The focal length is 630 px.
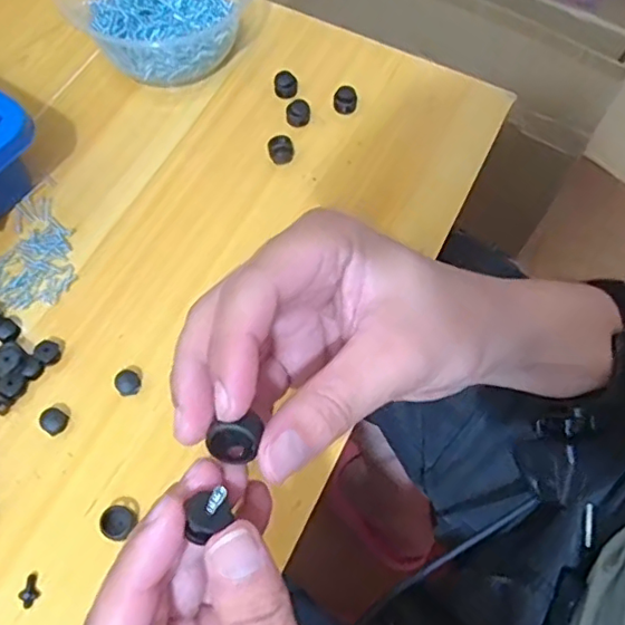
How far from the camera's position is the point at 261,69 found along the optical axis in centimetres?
47.5

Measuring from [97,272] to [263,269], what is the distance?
0.227m

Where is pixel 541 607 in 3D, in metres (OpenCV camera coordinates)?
(0.130, 0.168, 0.360)

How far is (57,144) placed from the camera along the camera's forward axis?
444mm

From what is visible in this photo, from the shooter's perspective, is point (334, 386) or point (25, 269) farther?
point (25, 269)

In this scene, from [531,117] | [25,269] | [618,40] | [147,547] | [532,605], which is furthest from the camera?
[618,40]

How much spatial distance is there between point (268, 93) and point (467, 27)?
38.5 cm

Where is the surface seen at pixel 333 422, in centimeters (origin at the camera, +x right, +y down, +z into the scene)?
(0.7, 3.5, 20.0)

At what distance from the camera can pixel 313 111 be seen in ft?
1.507

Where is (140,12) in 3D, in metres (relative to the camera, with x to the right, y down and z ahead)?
(-0.127, -0.221, 0.467)

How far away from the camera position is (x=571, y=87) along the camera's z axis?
72.2 centimetres

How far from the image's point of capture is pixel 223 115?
0.454m

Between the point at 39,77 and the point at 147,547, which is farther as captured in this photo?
the point at 39,77

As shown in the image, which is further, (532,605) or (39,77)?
(39,77)

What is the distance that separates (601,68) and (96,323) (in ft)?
1.984

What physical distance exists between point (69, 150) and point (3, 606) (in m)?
0.289

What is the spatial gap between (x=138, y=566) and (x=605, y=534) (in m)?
0.311

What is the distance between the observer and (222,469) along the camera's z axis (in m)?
0.196

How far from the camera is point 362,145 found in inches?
17.74

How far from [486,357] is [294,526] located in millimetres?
161

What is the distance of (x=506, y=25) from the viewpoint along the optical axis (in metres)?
0.709

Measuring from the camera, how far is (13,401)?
0.358 metres

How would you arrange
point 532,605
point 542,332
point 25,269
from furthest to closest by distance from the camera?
point 25,269 → point 532,605 → point 542,332
